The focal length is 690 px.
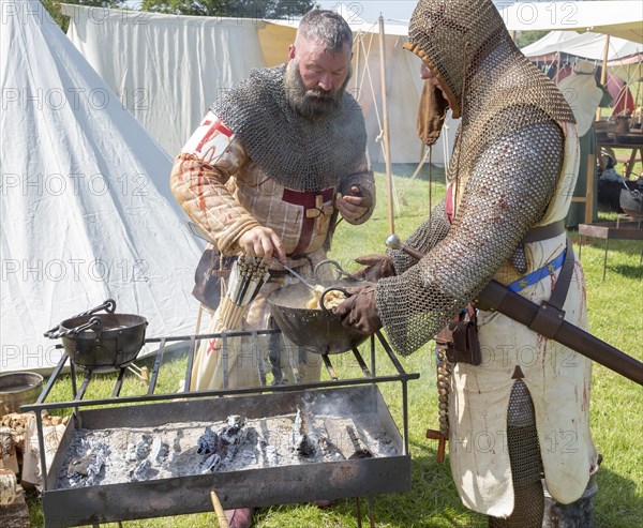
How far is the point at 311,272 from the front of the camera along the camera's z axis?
3.03 metres

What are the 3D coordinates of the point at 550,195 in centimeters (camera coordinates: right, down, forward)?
(63, -19, 192)

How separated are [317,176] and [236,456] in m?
1.22

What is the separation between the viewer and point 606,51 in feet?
39.5

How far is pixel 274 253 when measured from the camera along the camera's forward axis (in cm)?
251

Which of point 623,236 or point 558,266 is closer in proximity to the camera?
point 558,266

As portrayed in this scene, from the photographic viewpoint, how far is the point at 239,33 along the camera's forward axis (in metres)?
9.19

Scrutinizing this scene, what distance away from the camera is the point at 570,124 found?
193 centimetres

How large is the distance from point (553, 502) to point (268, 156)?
5.47 feet

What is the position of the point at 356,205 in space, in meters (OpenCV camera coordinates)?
(0.14, -0.24, 2.87)

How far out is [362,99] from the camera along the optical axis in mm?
9883

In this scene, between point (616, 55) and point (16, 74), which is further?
point (616, 55)

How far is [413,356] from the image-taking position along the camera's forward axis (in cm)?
482

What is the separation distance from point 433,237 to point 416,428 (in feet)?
5.48

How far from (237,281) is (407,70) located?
9095 millimetres

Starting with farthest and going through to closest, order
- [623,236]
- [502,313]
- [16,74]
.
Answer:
1. [623,236]
2. [16,74]
3. [502,313]

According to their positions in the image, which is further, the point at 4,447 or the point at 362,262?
the point at 4,447

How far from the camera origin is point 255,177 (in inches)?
114

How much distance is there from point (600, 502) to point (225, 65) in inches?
297

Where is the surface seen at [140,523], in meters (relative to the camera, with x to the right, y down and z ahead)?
(-0.77, 1.11, 2.96)

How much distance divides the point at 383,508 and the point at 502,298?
150cm

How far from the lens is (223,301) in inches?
115

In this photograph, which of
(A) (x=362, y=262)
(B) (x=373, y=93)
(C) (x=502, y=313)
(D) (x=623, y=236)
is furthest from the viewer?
(B) (x=373, y=93)
